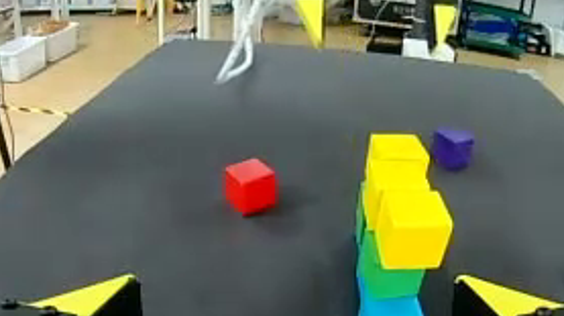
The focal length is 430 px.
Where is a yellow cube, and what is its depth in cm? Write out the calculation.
Position in the image: (414, 223)
Edge pixels: (413, 190), (413, 268)
Size in pixels = 268 - 190 = 78 px
Physical size ≈ 3.9 cm
Distance from the camera = focal length × physical size / size in pixels = 430 × 3.9 / 78 = 21.5 cm
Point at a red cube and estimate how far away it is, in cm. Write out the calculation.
Position in the image: (247, 182)
Edge pixels: (250, 160), (250, 213)
Size in pixels = 213 - 160 = 53 px
Physical size ≈ 4.2 cm
Distance from the camera = focal length × physical size / size in pixels = 430 × 4.2 / 53 = 34.1 cm
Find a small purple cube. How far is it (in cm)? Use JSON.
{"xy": [450, 147], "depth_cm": 40.7}
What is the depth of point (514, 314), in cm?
7.5
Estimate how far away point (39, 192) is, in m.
0.323
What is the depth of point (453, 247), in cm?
31.0
